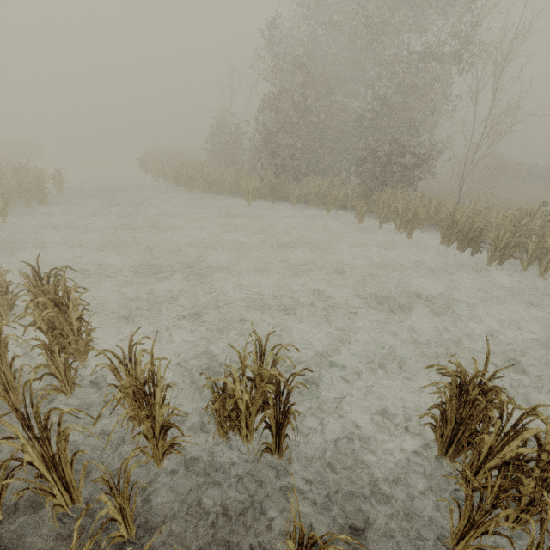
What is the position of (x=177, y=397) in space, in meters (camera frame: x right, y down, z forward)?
(-1.71, 2.15, 4.83)

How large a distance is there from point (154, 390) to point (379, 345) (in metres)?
4.91

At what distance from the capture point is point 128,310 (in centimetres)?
708

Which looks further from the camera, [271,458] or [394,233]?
[394,233]

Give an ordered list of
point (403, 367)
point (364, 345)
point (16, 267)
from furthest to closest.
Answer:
point (16, 267) → point (364, 345) → point (403, 367)

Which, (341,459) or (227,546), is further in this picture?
(341,459)

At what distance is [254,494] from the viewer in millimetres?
3553

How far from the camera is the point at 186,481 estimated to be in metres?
3.64

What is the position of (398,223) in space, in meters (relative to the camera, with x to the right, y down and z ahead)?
(6.24, -2.59, 13.91)

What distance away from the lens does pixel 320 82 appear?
69.1ft

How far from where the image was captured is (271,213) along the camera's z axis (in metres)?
16.3

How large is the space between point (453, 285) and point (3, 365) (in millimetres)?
11249

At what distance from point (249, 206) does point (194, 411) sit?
14527mm

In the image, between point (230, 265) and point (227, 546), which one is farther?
point (230, 265)

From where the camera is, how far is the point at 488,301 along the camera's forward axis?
833 cm

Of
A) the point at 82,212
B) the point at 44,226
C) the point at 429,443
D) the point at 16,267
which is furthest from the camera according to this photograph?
the point at 82,212

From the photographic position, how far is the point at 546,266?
9.70m

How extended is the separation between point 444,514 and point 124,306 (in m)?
7.51

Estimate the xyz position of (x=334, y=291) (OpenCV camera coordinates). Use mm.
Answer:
(1838, 516, 8461)

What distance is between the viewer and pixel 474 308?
26.1ft

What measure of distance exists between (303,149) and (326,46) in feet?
26.8
